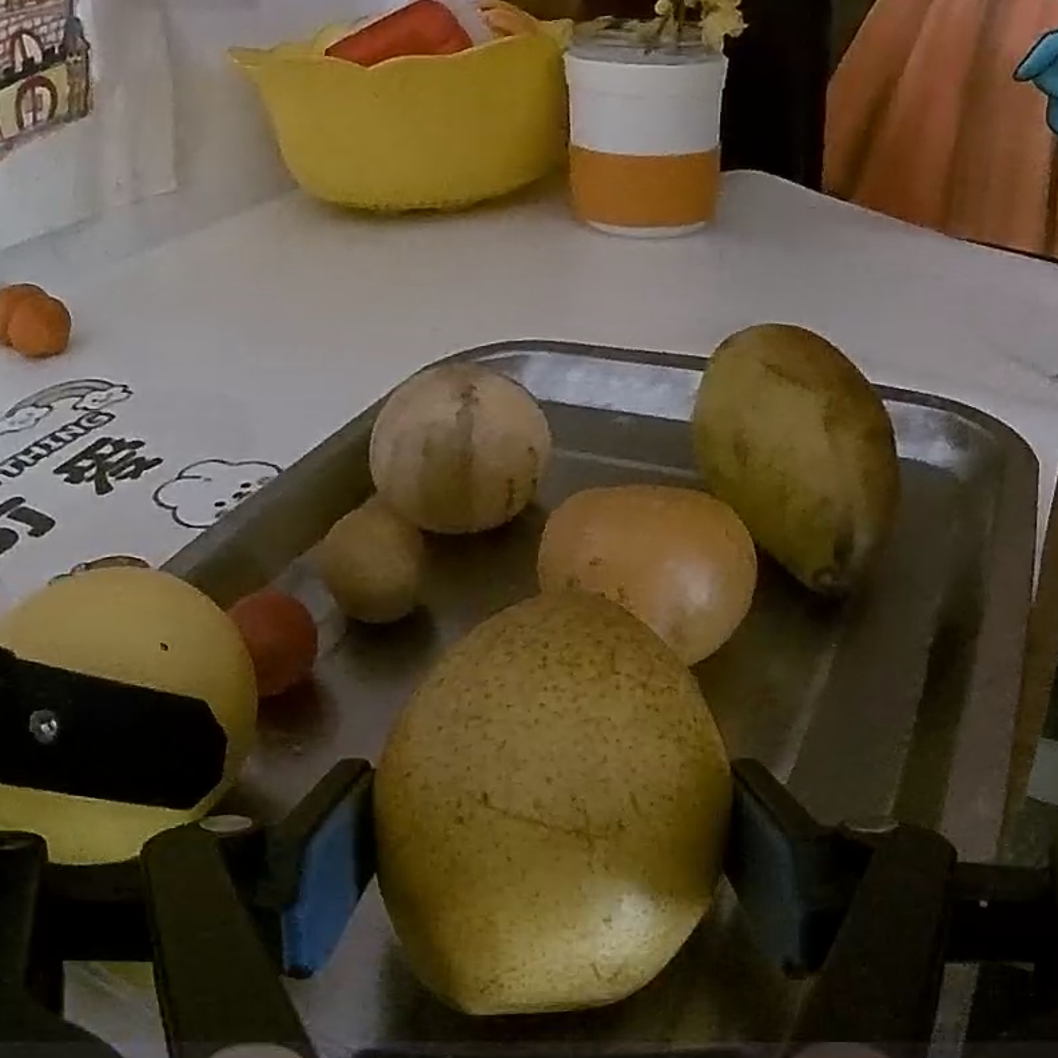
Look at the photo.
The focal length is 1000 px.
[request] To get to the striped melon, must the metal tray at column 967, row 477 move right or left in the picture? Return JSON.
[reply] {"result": "left"}
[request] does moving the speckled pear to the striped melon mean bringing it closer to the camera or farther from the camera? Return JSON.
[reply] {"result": "farther"}
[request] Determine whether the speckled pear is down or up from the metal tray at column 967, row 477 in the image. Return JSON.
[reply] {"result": "down"}
